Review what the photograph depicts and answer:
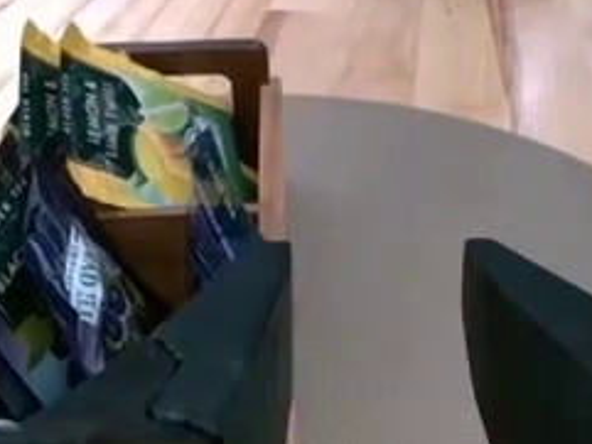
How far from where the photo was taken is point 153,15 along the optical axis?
470 millimetres

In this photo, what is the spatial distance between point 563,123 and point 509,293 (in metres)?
0.304

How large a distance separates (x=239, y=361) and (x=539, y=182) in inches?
10.98

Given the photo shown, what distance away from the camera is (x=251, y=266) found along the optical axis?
9.7 cm

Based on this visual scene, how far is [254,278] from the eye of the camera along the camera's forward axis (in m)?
0.093

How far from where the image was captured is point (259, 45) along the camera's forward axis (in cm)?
29.4

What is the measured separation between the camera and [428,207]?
31.8 centimetres

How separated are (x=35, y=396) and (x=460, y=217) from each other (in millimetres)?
183

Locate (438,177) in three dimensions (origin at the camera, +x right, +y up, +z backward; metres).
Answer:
(0.060, 0.019, -0.333)

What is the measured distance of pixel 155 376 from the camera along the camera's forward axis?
0.229 ft

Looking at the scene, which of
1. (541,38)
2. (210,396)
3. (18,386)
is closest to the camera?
(210,396)

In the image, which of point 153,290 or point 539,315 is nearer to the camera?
point 539,315

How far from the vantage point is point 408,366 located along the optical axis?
25.5cm

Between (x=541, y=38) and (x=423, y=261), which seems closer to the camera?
(x=423, y=261)

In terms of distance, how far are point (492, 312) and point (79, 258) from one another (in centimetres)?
13.1

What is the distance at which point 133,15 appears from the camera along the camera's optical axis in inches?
18.51

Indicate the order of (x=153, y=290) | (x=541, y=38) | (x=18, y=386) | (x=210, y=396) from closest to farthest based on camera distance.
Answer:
(x=210, y=396) → (x=18, y=386) → (x=153, y=290) → (x=541, y=38)

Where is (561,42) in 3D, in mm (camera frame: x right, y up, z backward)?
(148, 100, -434)

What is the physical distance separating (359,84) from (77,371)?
0.254 m

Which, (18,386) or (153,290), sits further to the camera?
(153,290)

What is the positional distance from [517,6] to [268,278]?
1.402 ft

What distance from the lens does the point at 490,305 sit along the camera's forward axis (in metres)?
0.093

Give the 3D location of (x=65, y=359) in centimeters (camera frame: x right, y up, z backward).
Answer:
(-5.3, -3.1, -18.6)
